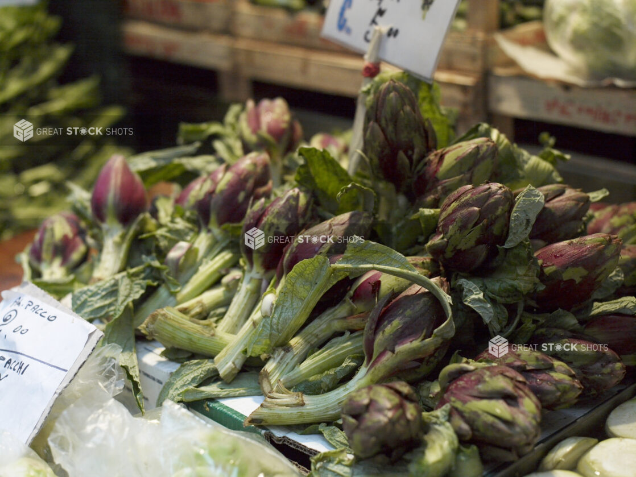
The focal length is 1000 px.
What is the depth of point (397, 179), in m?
1.04
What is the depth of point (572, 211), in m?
0.98
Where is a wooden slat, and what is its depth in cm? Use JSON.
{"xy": [178, 46], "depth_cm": 196.1}
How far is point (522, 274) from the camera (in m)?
0.90
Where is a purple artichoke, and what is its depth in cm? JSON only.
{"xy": [396, 134], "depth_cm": 102.1}
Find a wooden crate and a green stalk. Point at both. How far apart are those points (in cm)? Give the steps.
Wooden crate: pixel (338, 76), depth ≈ 169.1 cm
Green stalk: pixel (306, 405), depth ≈ 91.8 cm
Offset in the image plane ≈ 42.9 cm
Depth offset = 169.1 − 91.8 = 77.3 cm
Distance = √(offset in the image plane² + depth offset²) = √(42.9² + 77.3²) = 88.4 cm
